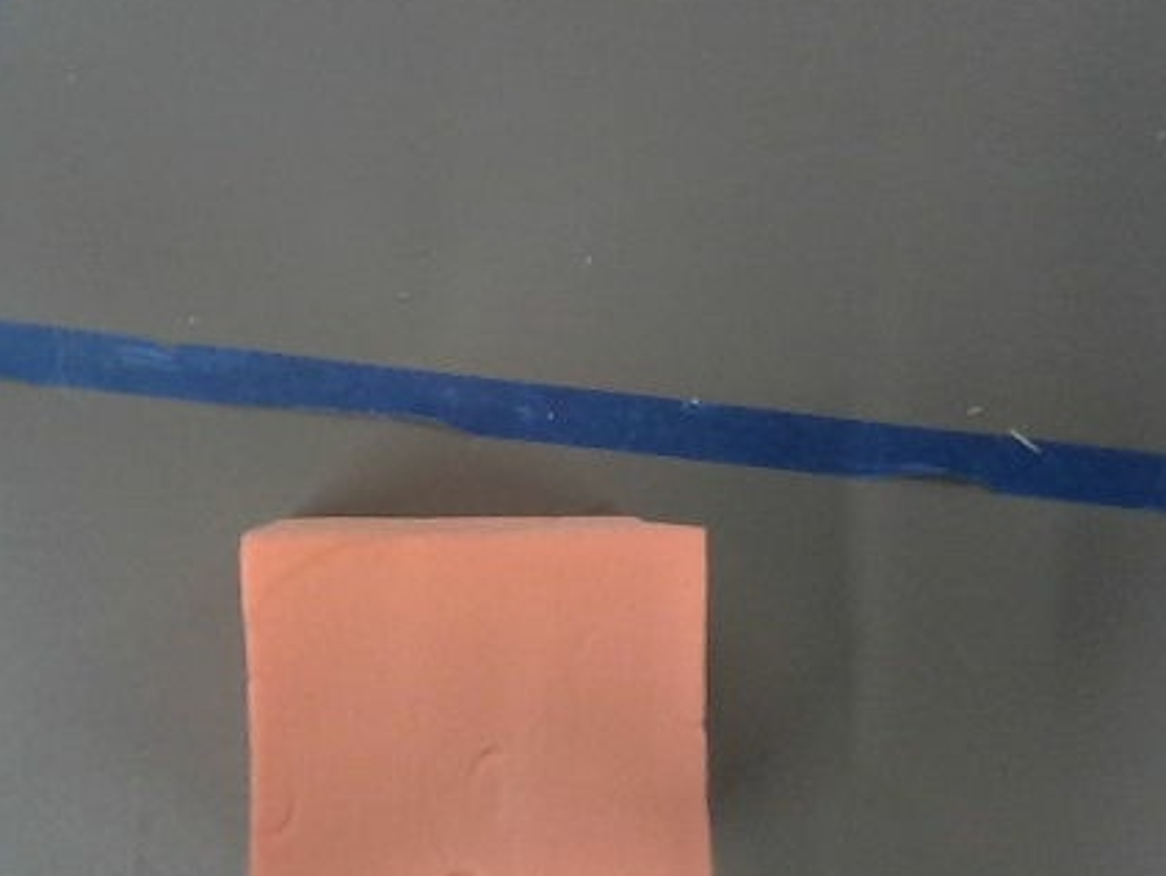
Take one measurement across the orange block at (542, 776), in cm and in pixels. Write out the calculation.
Real size ~ 5.5 cm
Edge pixels: (252, 780), (702, 774)
Size in pixels = sqrt((702 - 252)**2 + (780 - 774)**2) = 450 px
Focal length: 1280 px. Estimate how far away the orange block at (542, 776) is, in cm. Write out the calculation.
Depth = focal length * real size / size in pixels = 1280 * 5.5 / 450 = 15.6 cm
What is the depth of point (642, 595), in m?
0.158
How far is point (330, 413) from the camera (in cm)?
21.4
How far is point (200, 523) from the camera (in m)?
0.214
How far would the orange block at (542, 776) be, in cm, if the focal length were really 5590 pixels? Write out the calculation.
Depth = focal length * real size / size in pixels = 5590 * 5.5 / 450 = 68.3 cm
